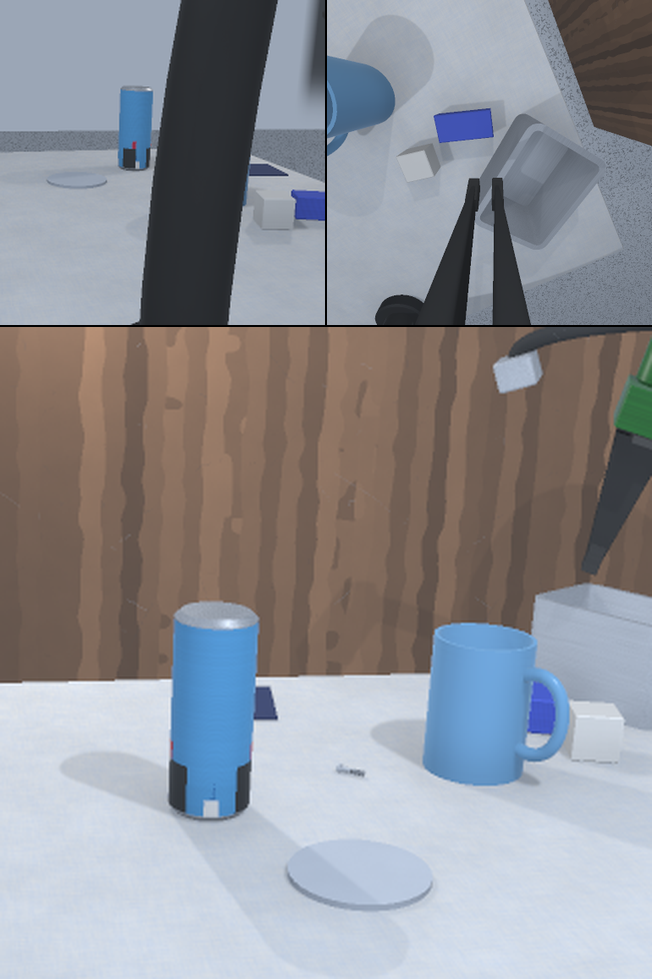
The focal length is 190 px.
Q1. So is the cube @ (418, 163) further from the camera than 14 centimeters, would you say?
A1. yes

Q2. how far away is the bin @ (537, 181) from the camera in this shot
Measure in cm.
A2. 28.9

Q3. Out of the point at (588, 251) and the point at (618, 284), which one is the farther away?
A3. point at (618, 284)

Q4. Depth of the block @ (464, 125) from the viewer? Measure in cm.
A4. 23.5

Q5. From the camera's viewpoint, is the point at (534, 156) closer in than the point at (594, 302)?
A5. yes

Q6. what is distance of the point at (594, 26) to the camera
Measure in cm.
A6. 53.6

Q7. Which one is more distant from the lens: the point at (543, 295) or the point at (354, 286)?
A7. point at (543, 295)

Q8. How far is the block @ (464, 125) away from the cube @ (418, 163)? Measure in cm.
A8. 7.4

